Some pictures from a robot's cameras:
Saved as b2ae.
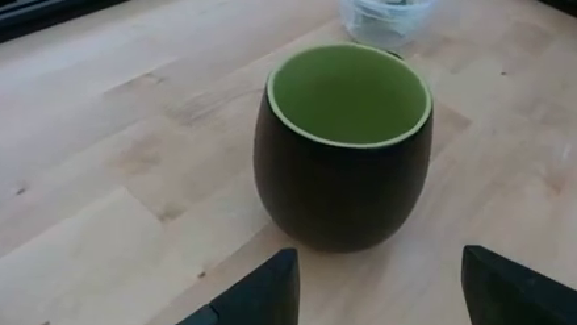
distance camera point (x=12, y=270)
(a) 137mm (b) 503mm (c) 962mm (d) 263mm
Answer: d
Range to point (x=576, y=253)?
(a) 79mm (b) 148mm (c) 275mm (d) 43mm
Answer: c
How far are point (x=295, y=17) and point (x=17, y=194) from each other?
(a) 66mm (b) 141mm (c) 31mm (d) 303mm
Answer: d
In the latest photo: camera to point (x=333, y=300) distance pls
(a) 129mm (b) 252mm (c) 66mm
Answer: b
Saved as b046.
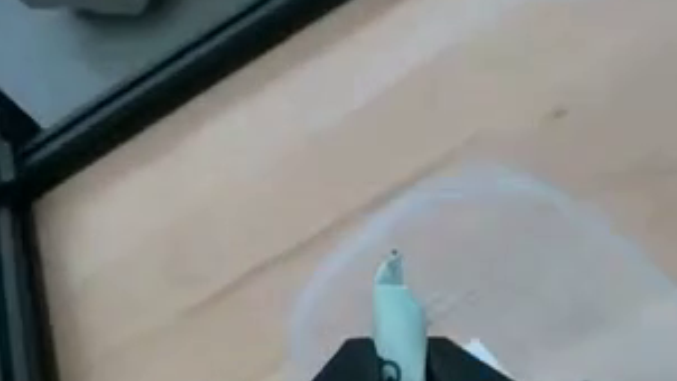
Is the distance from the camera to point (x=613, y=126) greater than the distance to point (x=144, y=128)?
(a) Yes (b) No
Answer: b
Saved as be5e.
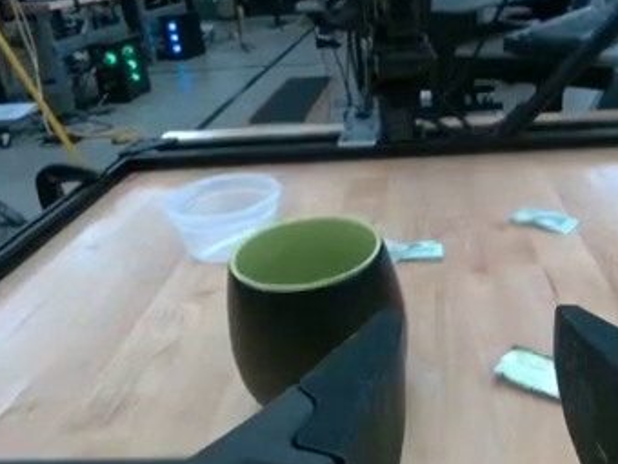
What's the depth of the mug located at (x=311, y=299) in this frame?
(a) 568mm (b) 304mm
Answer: b
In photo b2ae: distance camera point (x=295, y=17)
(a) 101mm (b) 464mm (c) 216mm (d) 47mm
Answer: b
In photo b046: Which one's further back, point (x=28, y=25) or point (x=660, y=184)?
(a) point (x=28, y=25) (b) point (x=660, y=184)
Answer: a
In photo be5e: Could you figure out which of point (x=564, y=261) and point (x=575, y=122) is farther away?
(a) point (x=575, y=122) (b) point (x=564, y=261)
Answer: a
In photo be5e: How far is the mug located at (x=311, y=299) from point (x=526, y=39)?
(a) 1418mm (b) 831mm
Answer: b
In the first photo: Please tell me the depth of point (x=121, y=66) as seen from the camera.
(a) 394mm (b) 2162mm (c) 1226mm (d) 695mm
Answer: a
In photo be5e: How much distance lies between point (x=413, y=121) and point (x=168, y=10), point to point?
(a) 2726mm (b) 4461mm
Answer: b
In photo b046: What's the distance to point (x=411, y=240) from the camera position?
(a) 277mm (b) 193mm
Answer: a
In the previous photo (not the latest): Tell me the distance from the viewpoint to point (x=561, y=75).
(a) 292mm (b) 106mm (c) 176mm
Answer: a
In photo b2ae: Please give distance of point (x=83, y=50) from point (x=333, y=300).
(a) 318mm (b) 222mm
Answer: a
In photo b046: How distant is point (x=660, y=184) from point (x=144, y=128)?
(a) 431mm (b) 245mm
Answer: b
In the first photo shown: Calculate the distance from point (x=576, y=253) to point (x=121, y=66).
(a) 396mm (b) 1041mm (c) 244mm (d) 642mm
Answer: a
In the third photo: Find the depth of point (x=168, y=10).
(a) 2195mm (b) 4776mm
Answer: b
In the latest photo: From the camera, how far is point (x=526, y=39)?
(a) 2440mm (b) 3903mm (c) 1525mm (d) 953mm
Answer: d
